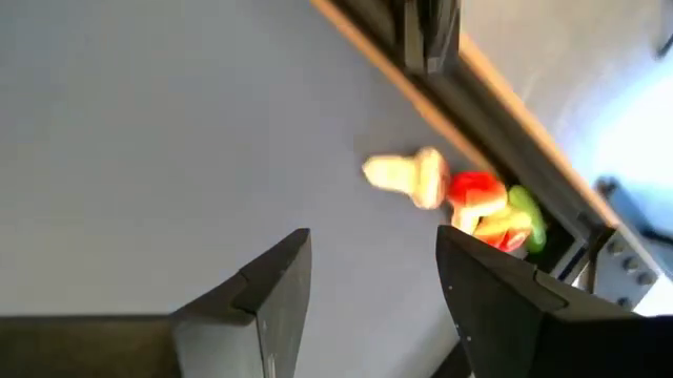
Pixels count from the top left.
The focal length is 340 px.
point (x=196, y=122)-point (x=255, y=279) closer to camera - Point (x=255, y=279).
measured depth of point (x=610, y=253) - 8 inches.
point (x=308, y=51) z-depth - 6 inches.
depth of point (x=77, y=101) - 5 inches.
measured distance point (x=296, y=281) to point (x=42, y=82) - 5 inches.
d(point (x=308, y=51), point (x=77, y=101)) - 4 inches.
